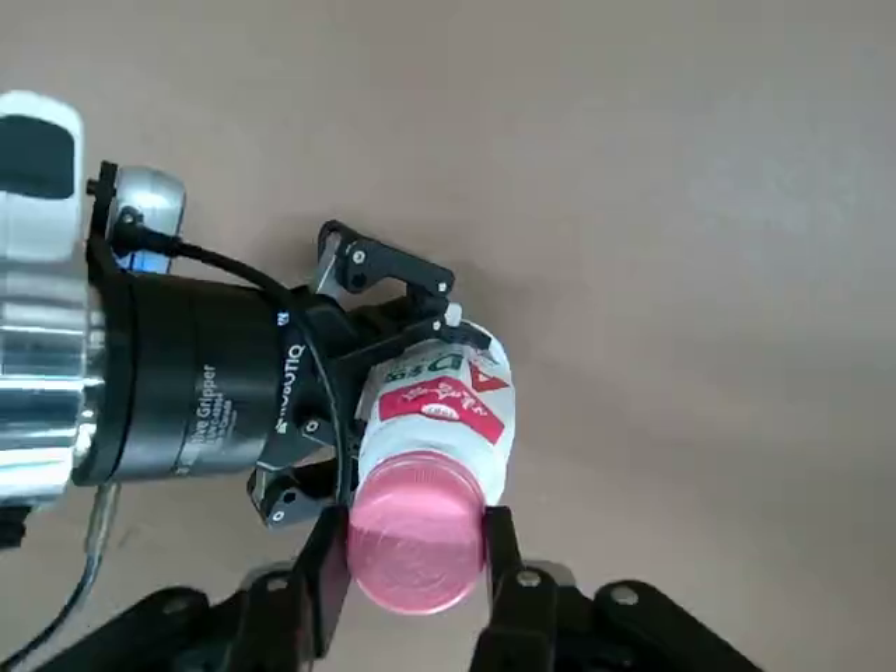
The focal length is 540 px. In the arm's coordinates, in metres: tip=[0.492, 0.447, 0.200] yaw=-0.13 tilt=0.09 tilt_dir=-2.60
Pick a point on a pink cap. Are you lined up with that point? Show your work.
Pink cap: at (415, 535)
Spot straight below the gripper: (420, 528)
Gap right in the image ≈ 0.000 m
Gap up in the image ≈ 0.004 m
Image right, in the arm's axes = (cos(yaw), sin(yaw)) = (cos(-0.13), sin(-0.13)) = (0.992, -0.130)
Image up, in the arm's axes = (-sin(yaw), cos(yaw)) = (0.130, 0.992)
Move = gap right * image right + gap up * image up = 0.000 * (0.992, -0.130) + 0.004 * (0.130, 0.992) = (0.001, 0.004) m
Target = tip + move = (0.492, 0.447) + (0.001, 0.004) = (0.493, 0.451) m
Distance to move = sqrt(0.001^2 + 0.004^2) = 0.004 m
Lined up (within 0.02 m)? 0.004 < 0.02, so yes
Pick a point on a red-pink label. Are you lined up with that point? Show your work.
Red-pink label: at (443, 398)
Spot straight below the gripper: (420, 528)
Gap right in the image ≈ 0.004 m
Gap up in the image ≈ 0.027 m
Image right, in the arm's axes = (cos(yaw), sin(yaw)) = (cos(-0.13), sin(-0.13)) = (0.992, -0.130)
Image up, in the arm's axes = (-sin(yaw), cos(yaw)) = (0.130, 0.992)
Move = gap right * image right + gap up * image up = 0.004 * (0.992, -0.130) + 0.027 * (0.130, 0.992) = (0.007, 0.026) m
Target = tip + move = (0.492, 0.447) + (0.007, 0.026) = (0.499, 0.473) m
Distance to move = sqrt(0.007^2 + 0.026^2) = 0.027 m
Lined up (within 0.02 m)? 0.027 >= 0.02, so no
